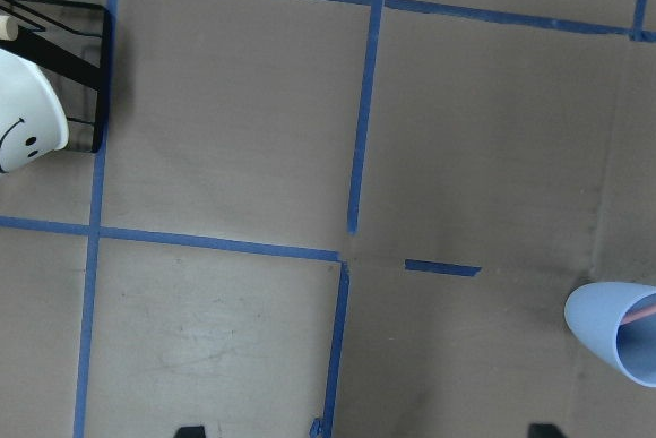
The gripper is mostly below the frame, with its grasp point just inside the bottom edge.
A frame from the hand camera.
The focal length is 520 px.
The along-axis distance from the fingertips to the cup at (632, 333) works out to 31.9 cm.
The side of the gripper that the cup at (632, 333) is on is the right.
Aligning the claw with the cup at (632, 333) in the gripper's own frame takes 27.0 cm to the right and 6.2 cm down.
